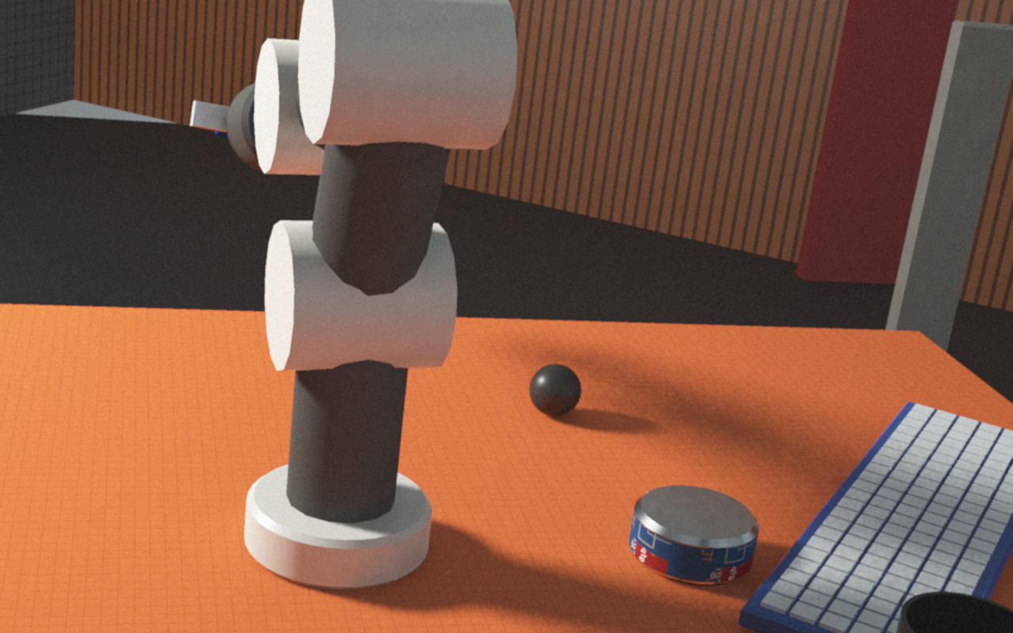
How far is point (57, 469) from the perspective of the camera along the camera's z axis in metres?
1.030

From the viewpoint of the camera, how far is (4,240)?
3.842m

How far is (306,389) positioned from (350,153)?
0.550 ft

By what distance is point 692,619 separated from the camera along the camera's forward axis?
0.941 meters

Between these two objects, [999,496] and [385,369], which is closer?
[385,369]

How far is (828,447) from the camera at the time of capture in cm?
122.2

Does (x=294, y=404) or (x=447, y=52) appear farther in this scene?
(x=294, y=404)

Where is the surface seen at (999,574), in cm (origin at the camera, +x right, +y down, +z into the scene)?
(33.8, 17.7, 102.4)

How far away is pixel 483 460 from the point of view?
3.685 ft

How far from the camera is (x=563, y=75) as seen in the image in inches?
181.42

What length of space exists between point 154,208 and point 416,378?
315.5cm

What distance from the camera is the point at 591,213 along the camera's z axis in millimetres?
4699

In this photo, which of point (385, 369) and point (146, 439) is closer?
point (385, 369)

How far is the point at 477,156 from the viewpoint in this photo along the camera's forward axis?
15.738 feet

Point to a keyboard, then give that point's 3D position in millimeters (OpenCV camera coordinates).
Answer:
(898, 530), at (278, 152, 1055)

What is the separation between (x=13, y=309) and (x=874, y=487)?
740 mm

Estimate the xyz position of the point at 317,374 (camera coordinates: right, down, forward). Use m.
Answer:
(-0.115, 0.035, 0.904)

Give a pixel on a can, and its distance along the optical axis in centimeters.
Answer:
(693, 535), 97.3 centimeters

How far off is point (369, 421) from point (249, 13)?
4271mm
